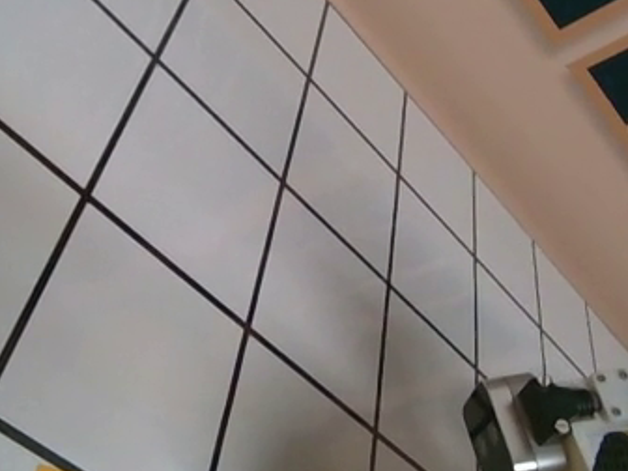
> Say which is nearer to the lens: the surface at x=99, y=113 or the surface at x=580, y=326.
The surface at x=99, y=113
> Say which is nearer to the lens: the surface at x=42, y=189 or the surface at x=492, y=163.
The surface at x=42, y=189
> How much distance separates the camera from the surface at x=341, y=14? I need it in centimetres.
55.8 cm
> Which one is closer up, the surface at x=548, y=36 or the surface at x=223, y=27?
The surface at x=223, y=27
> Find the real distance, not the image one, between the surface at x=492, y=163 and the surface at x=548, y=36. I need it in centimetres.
12.2 cm
